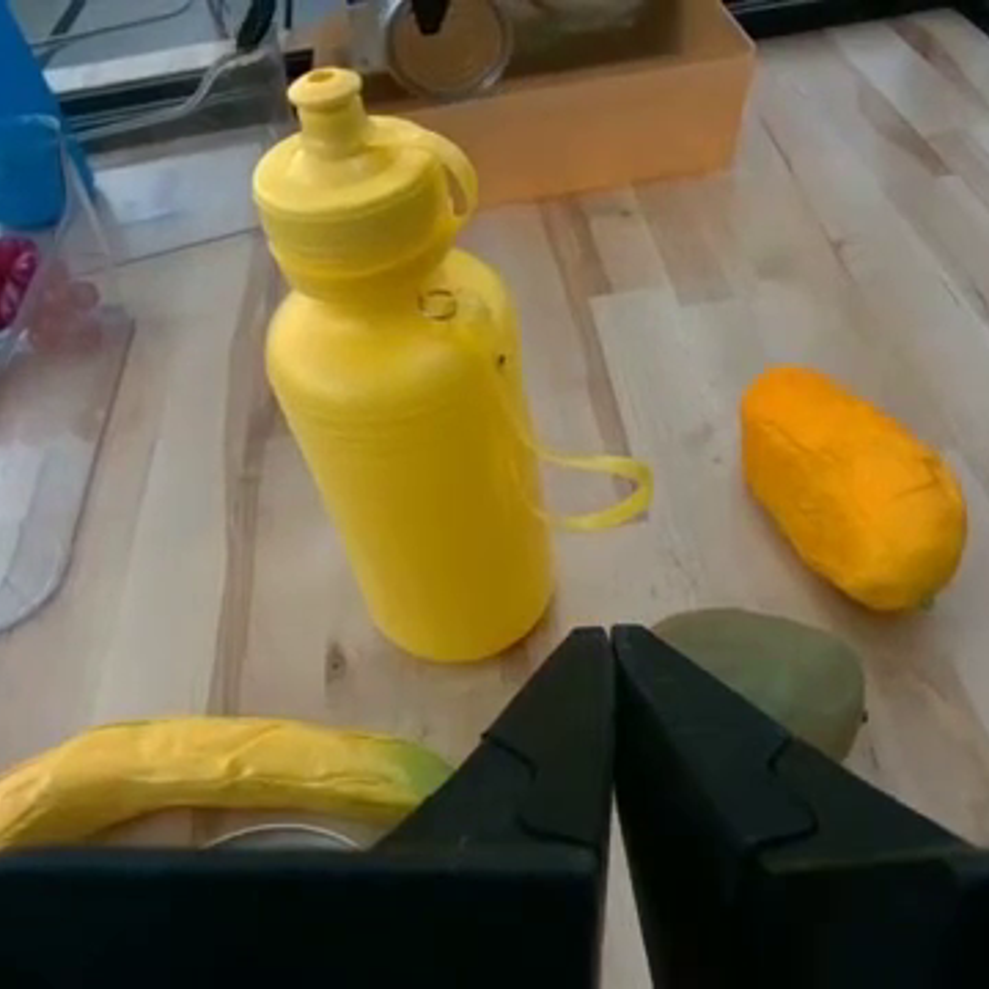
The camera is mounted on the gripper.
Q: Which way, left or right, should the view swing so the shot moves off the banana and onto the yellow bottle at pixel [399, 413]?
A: right
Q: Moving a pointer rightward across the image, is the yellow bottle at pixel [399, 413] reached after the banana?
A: yes
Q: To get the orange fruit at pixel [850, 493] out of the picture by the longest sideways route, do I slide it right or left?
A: left
